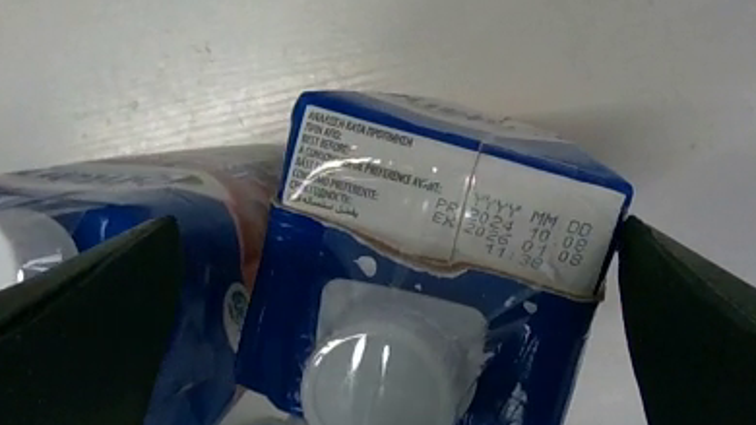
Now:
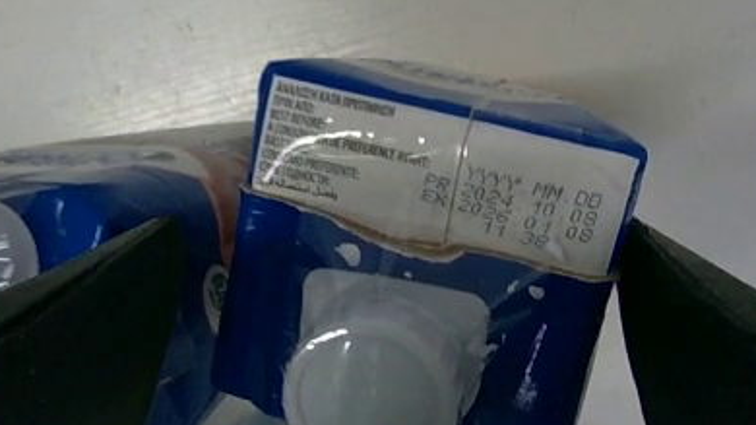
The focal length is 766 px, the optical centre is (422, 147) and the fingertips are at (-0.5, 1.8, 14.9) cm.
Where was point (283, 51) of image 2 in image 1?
[297, 77]
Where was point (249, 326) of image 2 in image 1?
[272, 329]
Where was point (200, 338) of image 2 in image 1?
[219, 348]
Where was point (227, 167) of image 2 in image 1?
[247, 191]
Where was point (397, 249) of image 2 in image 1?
[409, 263]
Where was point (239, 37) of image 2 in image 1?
[255, 62]
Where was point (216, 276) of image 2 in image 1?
[235, 293]
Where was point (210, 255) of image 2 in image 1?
[231, 273]
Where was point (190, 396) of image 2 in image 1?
[208, 400]
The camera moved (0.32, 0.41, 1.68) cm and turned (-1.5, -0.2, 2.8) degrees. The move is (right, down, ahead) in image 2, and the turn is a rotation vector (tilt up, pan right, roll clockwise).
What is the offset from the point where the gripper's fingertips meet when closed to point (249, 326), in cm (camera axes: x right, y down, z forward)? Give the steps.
In image 1: (272, 329)
Lens distortion: small
Corrected for the turn = (272, 329) rotated by (1.5, 0.2, -2.8) degrees = (284, 315)
Shift in x = 284 - 249 = 35 px
Pixels from centre = 284 - 422 = -138 px
Depth = (focal length · move right - pixels from centre · move ahead) / shift = (766 · 0.32 - (-138) · 1.68) / 35 = (245.12 - (-231.84)) / 35 = 476.96 / 35 = 13.6 cm
Right of the camera = (x - centre x) · depth / focal length = (249 - 422) · 13.6 / 766 = -3.1 cm
Down from the camera = (y - centre y) · depth / focal length = (326 - 147) · 13.6 / 766 = 3.2 cm
From the fingertips = (right, down, depth) - fingertips = (-3.1, 3.2, 13.6) - (-0.5, 1.8, 14.9) = (-2.6, 1.4, -1.3) cm
Would closing now pinch that exact spot? maybe
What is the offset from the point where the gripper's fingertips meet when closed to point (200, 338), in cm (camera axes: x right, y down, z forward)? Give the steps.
In image 1: (219, 348)
Lens distortion: small
Corrected for the turn = (219, 348) rotated by (1.5, 0.2, -2.8) degrees = (233, 336)
Shift in x = 233 - 200 = 33 px
Pixels from centre = 233 - 422 = -189 px
Depth = (focal length · move right - pixels from centre · move ahead) / shift = (766 · 0.32 - (-189) · 1.68) / 33 = (245.12 - (-317.52)) / 33 = 562.64 / 33 = 17.0 cm
Right of the camera = (x - centre x) · depth / focal length = (200 - 422) · 17.0 / 766 = -4.9 cm
Down from the camera = (y - centre y) · depth / focal length = (338 - 147) · 17.0 / 766 = 4.2 cm
From the fingertips = (right, down, depth) - fingertips = (-4.9, 4.2, 17.0) - (-0.5, 1.8, 14.9) = (-4.4, 2.4, 2.1) cm
Would closing now pinch that exact spot? no
